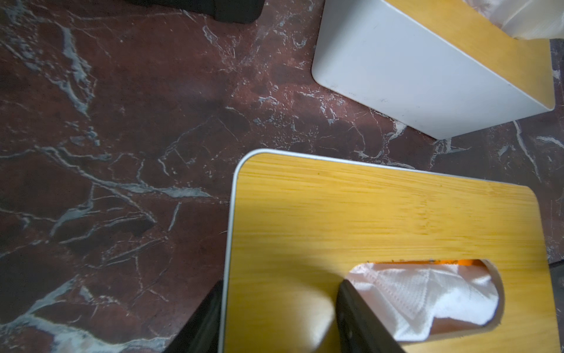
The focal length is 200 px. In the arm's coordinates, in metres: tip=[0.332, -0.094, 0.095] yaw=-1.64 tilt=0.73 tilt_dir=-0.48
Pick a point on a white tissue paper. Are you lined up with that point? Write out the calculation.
White tissue paper: pixel (410, 293)
Where the gripper would land if lowered straight down: (281, 287)
Gap right in the image ≈ 0.062 m
Gap up in the image ≈ -0.005 m
Image right, in the arm's axes = (cos(yaw), sin(yaw)) = (cos(-1.64), sin(-1.64)) = (-0.069, -0.998)
Image up, in the arm's axes = (-sin(yaw), cos(yaw)) = (0.998, -0.069)
Move = gap right × image right + gap up × image up = 0.062 × (-0.069, -0.998) + (-0.005) × (0.998, -0.069) = (-0.009, -0.062) m
Goal = tip + move = (0.332, -0.094) + (-0.009, -0.062) = (0.323, -0.156) m
Length of the move = √((-0.009)² + (-0.062)²) = 0.063 m
Lined up (within 0.02 m)? 0.063 ≥ 0.02, so no
